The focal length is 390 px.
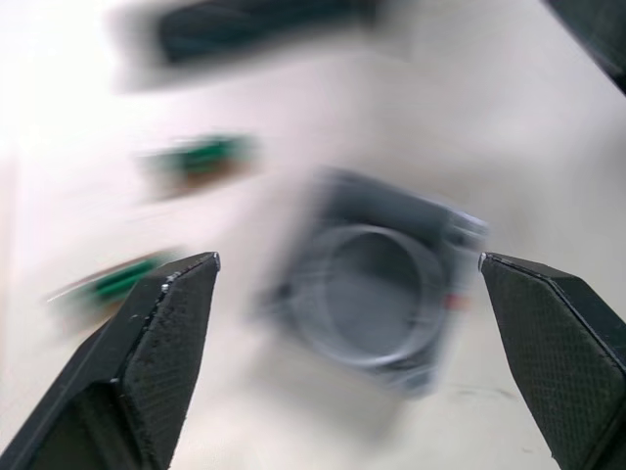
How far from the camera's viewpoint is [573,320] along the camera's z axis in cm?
6.6

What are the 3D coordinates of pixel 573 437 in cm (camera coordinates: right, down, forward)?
(4.4, 3.4, 6.4)

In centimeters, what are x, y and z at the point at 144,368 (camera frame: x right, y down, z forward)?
(-2.7, 2.2, 6.1)

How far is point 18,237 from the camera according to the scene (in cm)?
22.8

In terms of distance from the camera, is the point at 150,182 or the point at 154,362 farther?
the point at 150,182

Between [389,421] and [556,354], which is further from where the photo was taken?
[389,421]

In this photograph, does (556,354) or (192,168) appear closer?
(556,354)

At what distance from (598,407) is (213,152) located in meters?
0.223

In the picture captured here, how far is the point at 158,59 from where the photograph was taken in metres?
0.285

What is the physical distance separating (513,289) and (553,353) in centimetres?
1.9

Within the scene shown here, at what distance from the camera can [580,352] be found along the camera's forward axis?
6.3 cm

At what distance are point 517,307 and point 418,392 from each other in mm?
98

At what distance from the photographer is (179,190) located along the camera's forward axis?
0.754ft

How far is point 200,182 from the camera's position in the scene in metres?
0.231

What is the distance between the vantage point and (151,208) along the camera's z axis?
0.226 m

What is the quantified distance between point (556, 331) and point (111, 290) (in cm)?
20.2

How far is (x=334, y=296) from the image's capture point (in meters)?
0.194
